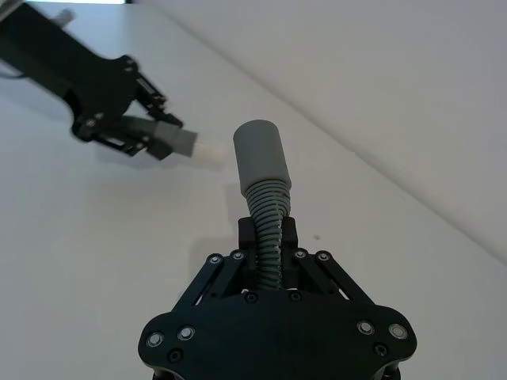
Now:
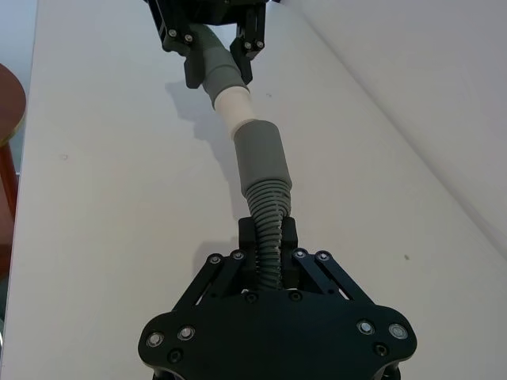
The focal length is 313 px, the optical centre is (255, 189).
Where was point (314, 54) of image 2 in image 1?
[177, 47]
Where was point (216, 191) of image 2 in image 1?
[82, 250]
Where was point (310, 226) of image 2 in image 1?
[202, 246]
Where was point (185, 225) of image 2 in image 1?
[50, 307]
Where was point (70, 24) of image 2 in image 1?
out of view
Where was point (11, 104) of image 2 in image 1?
out of view
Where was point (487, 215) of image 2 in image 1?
[381, 159]
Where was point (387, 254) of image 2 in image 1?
hidden
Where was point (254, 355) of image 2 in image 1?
on the gripper
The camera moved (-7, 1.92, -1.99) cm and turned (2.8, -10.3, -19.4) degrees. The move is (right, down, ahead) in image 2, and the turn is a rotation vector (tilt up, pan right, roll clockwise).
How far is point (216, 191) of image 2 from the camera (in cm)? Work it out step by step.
Match in image 1: (82, 250)
Lens distortion: small
Without the rotation = (82, 250) rotated by (-2.8, 10.3, 19.4) degrees = (136, 213)
Disparity in x = 136 - 216 = -80 px
Pixels from centre = 136 - 255 = -119 px
Depth = (focal length * move right - pixels from centre * move ahead) / disparity = (313 * (-7) - (-119) * (-1.99)) / (-80) = (-2191 - 236.81) / (-80) = -2427.81 / (-80) = 30.3 cm
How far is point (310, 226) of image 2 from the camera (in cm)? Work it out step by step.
Match in image 1: (202, 246)
Lens distortion: small
Without the rotation = (202, 246) rotated by (-2.8, 10.3, 19.4) degrees = (239, 249)
Disparity in x = 239 - 310 = -71 px
Pixels from centre = 239 - 255 = -16 px
Depth = (focal length * move right - pixels from centre * move ahead) / disparity = (313 * (-7) - (-16) * (-1.99)) / (-71) = (-2191 - 31.84) / (-71) = -2222.84 / (-71) = 31.3 cm
